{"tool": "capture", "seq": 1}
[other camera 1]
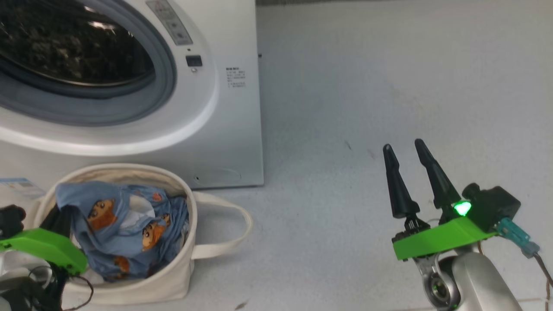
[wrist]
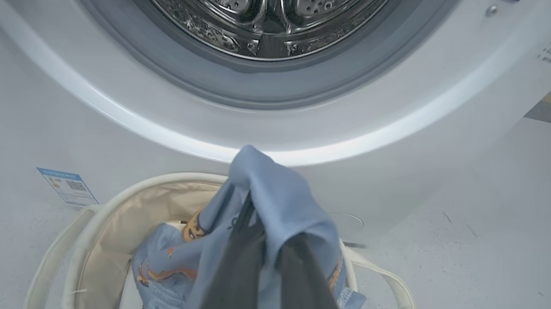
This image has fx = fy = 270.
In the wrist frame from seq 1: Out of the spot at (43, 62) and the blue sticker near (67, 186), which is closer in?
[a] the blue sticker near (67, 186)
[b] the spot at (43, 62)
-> b
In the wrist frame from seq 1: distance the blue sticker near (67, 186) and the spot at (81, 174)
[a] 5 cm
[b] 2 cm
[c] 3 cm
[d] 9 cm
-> a
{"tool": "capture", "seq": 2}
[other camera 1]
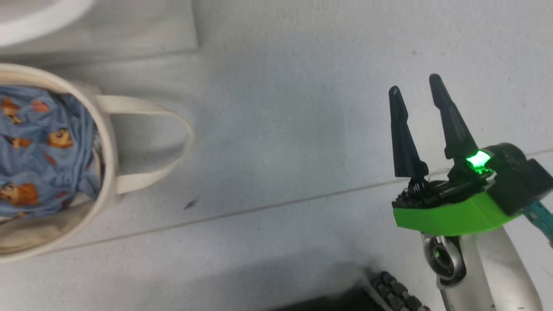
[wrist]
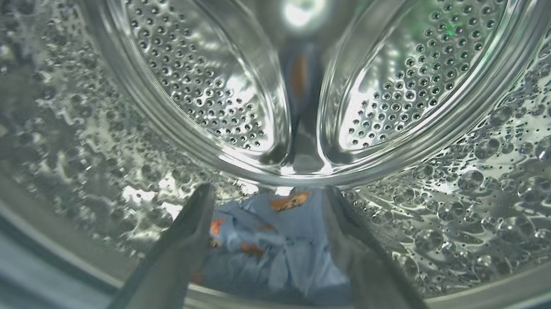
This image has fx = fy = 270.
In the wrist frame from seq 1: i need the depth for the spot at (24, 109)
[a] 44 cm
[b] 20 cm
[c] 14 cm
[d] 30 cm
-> d
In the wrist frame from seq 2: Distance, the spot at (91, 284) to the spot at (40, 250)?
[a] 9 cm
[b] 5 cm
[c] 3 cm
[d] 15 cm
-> c
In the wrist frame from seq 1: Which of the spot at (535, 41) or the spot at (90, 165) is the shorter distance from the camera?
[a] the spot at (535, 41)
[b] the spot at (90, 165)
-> a
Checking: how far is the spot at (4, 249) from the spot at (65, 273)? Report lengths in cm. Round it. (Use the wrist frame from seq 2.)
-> 3 cm
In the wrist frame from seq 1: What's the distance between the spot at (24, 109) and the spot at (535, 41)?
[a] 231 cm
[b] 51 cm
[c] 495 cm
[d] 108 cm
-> b
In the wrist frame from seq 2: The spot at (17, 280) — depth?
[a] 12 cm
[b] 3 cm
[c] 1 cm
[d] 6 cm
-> a
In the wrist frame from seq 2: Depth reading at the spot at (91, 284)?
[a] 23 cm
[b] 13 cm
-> b
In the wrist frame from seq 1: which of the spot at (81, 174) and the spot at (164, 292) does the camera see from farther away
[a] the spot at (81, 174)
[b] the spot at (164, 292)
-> a
